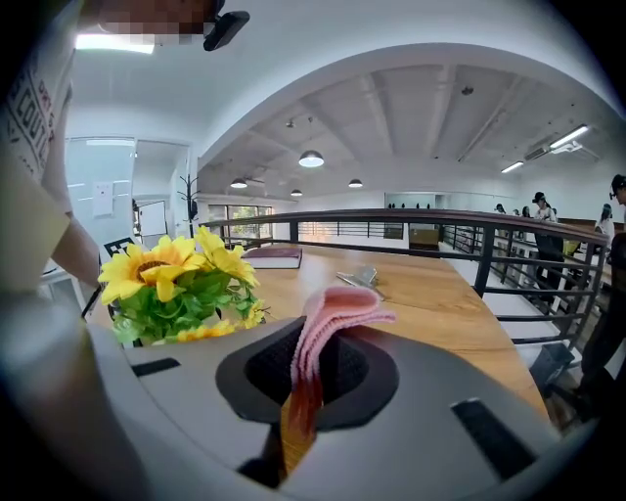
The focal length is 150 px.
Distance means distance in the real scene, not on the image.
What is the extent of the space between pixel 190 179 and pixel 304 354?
289.5 cm

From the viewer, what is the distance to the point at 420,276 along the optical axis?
409mm

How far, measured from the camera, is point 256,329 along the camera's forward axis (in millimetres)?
80

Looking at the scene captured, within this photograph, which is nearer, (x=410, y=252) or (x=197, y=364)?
(x=197, y=364)

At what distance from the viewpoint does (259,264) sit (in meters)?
0.527

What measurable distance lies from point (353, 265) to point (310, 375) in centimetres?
49.3

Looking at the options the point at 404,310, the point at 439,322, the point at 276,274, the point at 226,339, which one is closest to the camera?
the point at 226,339

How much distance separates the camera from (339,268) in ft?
1.718

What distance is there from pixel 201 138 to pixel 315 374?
3237mm

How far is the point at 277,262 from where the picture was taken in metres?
0.526

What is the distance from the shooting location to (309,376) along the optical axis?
78mm

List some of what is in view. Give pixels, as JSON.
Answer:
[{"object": "plant", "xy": [181, 283]}, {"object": "folded pink cloth", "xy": [332, 315]}]

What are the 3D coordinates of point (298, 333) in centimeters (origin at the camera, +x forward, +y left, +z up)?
(8.4, 0.9, -5.4)

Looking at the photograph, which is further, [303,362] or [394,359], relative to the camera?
[303,362]

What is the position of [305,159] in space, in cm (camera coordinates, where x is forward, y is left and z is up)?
(270.9, 16.1, 170.6)

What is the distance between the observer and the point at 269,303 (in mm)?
306

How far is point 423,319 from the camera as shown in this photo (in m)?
0.219

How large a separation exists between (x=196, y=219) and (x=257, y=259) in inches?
87.30
